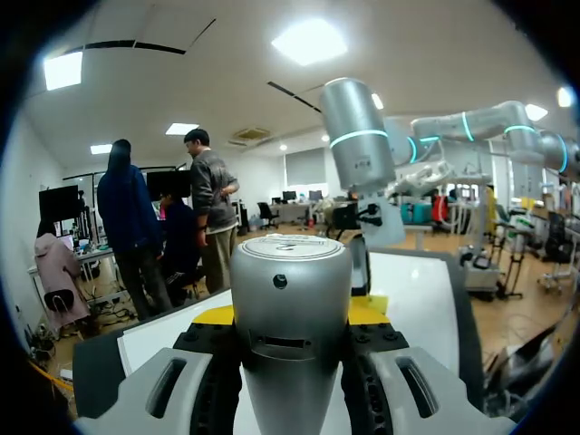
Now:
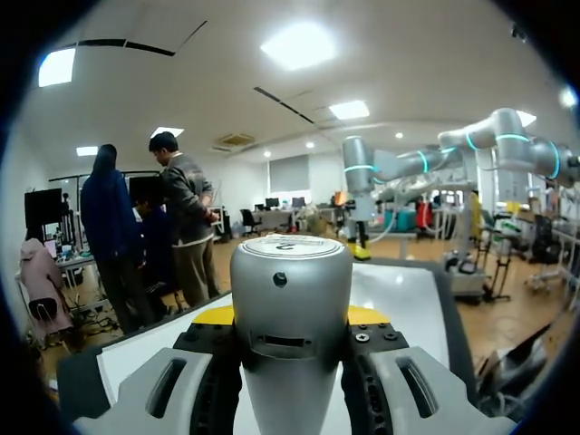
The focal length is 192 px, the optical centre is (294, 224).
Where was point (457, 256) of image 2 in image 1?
[472, 250]
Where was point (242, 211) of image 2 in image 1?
[259, 204]
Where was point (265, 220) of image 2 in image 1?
[282, 213]
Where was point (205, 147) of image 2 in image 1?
[220, 142]
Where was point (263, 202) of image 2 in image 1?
[280, 195]
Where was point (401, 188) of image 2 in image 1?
[416, 181]
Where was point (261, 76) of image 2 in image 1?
[273, 71]
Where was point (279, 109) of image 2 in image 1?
[293, 103]
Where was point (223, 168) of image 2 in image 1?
[239, 162]
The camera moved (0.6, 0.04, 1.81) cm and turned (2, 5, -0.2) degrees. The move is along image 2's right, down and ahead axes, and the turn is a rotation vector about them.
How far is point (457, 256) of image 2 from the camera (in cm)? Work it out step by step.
In image 1: (472, 250)
Lens distortion: too large to triangulate
Depth by eye ≈ 162.5 cm
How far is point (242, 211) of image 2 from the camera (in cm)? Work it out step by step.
In image 1: (259, 204)
Lens distortion: small
Without the rotation = (259, 204) rotated by (-2, -5, 0.2) degrees = (242, 210)
Disparity in y = 210 - 211 = -1 px, too small to triangulate
Depth by eye ≈ 558.4 cm
